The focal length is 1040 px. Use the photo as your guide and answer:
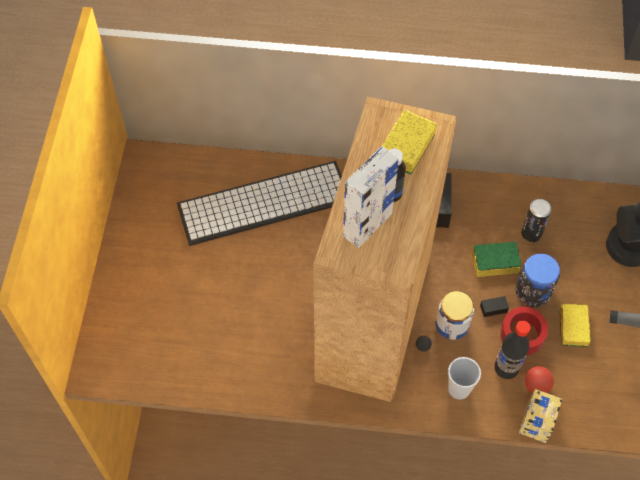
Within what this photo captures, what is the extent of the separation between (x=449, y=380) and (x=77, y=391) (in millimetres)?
871

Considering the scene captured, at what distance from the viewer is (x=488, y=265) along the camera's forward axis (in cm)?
256.8

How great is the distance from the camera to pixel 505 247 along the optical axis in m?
2.59

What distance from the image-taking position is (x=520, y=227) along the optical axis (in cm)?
266.8

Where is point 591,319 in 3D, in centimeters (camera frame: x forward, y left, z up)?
(254.0, -66.4, -19.4)

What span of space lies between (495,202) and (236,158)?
0.69 m

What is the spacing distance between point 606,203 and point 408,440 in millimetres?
1041

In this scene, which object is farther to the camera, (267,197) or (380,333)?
(267,197)

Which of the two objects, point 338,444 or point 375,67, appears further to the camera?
point 338,444

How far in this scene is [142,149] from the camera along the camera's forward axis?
2.79 metres

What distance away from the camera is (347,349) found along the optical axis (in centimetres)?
224.1

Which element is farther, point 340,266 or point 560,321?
point 560,321

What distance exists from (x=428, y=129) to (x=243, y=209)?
2.512 ft

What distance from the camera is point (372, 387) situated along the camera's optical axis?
2389 millimetres

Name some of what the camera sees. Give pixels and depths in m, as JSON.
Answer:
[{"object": "bottle", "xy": [513, 352], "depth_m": 2.338}]

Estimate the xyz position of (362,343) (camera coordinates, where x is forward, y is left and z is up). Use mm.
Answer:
(2193, -90, -218)

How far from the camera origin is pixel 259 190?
8.866 ft

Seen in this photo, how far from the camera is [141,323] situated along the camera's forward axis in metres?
2.53
